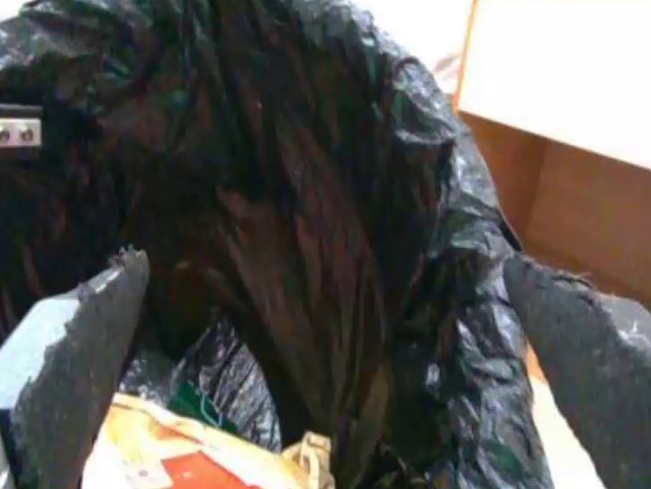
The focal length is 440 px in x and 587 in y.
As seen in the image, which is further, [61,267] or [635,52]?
[635,52]

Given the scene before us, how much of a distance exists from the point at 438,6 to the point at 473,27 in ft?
0.215

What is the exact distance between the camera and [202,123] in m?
0.255

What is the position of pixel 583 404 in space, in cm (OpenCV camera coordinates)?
(5.5, 2.6, 9.7)

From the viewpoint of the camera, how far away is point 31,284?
0.234 m

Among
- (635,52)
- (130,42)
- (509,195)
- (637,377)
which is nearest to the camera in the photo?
(637,377)

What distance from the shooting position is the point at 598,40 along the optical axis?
1.913 ft

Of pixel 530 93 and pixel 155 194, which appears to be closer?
pixel 155 194

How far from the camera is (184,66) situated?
24.0cm

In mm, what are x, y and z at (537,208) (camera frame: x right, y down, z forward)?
(465, -58, 1001)

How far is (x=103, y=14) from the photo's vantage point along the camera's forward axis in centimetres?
21.1

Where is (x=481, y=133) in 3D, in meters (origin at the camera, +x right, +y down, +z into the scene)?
(0.276, -0.148, 0.811)

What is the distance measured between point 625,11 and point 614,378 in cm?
60.0

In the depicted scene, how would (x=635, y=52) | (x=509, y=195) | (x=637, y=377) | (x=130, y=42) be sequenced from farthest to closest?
(x=509, y=195)
(x=635, y=52)
(x=130, y=42)
(x=637, y=377)

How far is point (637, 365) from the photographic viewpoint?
8.3 cm

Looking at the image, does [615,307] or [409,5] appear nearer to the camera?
[615,307]

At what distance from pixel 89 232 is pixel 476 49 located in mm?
652

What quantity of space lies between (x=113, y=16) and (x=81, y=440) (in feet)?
0.602

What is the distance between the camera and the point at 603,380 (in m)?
0.091

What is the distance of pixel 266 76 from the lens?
24.3cm

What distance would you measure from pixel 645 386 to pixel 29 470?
0.105 metres

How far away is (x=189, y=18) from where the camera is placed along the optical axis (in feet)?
0.753

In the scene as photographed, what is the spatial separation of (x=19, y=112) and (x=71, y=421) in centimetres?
17.3
